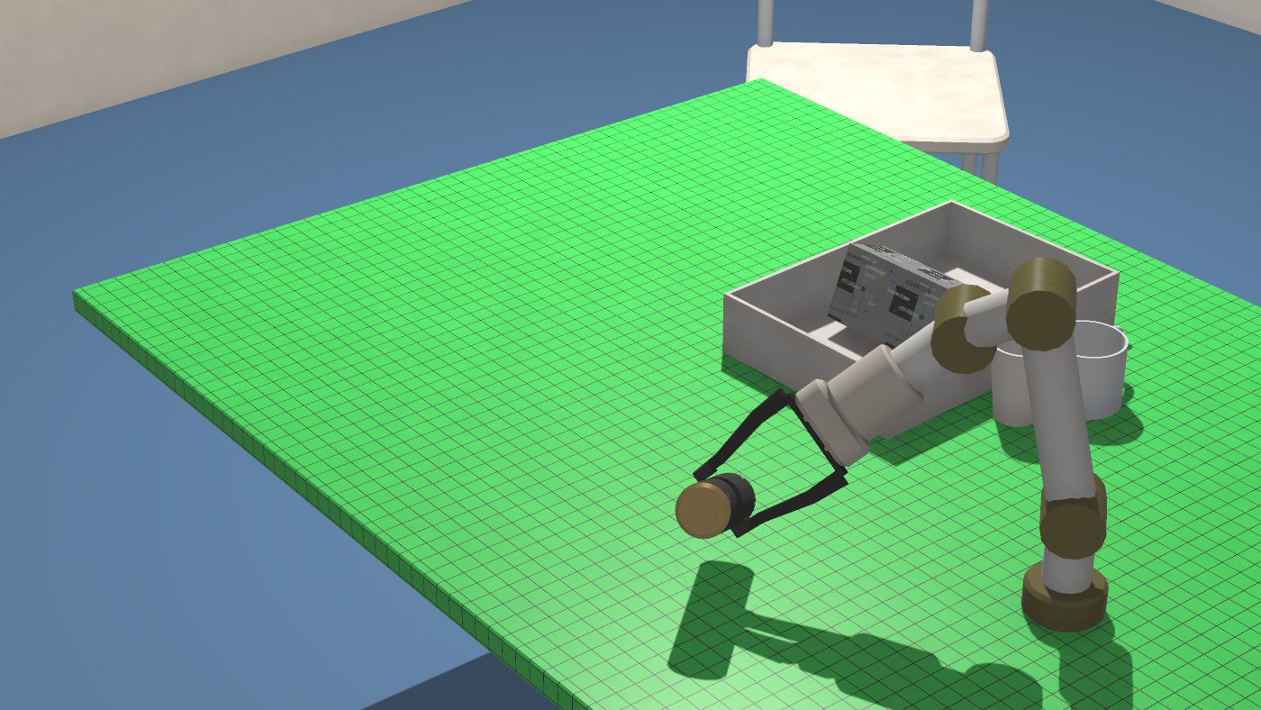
At what distance from the camera does the can at <714, 505> appear, in m?
Answer:
2.18
Quick one: depth of the spot at pixel <1156, 456>, in m?
Answer:
2.48
From this vantage point, how far off is the spot at pixel <537, 457>, in m?
Answer:
2.48
Assess if the spot at pixel <192, 512> is at a larger distance from the camera than the spot at pixel <1257, 698>. Answer yes or no.
Answer:
yes
How far is the spot at pixel <845, 245> from me, looking through this camera, in m?
Answer:
2.75
For the log: distance between the spot at pixel <1257, 698> and the can at <714, 505>, in m?
Answer:
0.52
